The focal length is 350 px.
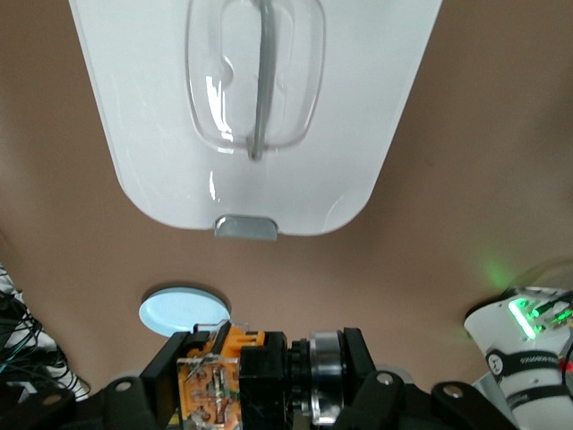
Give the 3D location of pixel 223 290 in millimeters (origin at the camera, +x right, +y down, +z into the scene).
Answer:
(-131, 150, 700)

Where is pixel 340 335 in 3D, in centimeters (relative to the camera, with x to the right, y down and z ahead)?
(2.2, 5.0, 14.5)

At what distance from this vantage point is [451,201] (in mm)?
555

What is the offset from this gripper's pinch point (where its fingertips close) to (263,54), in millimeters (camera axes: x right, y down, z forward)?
(-6, -173, 76)

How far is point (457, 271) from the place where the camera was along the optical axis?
2.254ft

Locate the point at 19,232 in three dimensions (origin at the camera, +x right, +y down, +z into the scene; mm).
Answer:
(-442, 26, 563)

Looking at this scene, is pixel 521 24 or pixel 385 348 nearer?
pixel 521 24

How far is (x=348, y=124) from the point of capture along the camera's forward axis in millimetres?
285

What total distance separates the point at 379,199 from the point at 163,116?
368mm

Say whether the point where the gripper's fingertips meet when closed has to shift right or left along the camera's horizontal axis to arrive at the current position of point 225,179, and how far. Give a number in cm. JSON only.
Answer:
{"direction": "left", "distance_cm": 4.7}

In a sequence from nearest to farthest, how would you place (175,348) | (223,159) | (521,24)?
(175,348) < (223,159) < (521,24)

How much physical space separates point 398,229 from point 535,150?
0.746 feet

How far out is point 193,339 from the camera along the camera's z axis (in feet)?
0.471

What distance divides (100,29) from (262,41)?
10.7 cm

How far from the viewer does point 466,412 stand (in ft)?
0.304

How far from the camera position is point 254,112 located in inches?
10.79

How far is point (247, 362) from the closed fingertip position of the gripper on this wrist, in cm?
3.7

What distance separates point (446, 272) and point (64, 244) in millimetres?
708

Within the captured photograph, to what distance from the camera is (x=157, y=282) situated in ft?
2.203

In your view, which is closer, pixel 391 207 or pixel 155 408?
pixel 155 408

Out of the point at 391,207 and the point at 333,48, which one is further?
the point at 391,207

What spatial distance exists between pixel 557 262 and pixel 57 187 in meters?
0.902

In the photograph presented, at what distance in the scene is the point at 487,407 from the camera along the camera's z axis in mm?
95

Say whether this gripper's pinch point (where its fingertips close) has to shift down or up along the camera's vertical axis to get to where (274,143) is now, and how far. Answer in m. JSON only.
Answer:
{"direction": "up", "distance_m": 0.121}

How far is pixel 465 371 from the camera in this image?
1.043 meters

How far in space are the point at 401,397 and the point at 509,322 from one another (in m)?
0.777

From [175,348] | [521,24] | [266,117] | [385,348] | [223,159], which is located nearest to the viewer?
[175,348]
